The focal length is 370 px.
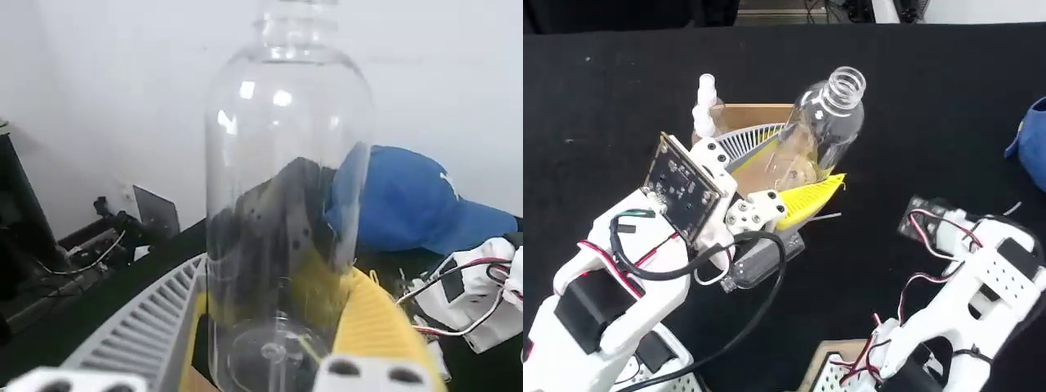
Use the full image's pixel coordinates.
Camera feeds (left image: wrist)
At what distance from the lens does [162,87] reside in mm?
1000

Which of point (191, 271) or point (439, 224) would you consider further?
point (439, 224)

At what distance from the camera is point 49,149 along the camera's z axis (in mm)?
1476

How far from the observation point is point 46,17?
1.22m

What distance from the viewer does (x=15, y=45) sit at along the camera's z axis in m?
1.31

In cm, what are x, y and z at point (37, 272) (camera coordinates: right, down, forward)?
(-83.8, 31.9, 145.9)

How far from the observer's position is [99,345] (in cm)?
8.4

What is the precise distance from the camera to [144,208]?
1.39 meters

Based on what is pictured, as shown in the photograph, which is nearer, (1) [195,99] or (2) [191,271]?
(2) [191,271]

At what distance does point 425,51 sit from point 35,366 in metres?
0.67

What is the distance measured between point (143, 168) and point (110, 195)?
348 mm

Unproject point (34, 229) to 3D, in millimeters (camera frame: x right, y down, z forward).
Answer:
(-877, 155, 1511)

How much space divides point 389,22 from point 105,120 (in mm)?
1000

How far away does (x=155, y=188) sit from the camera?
1.27 m

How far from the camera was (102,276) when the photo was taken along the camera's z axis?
1.40 m

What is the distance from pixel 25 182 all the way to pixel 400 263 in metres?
1.43

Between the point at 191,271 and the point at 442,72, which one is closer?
the point at 191,271
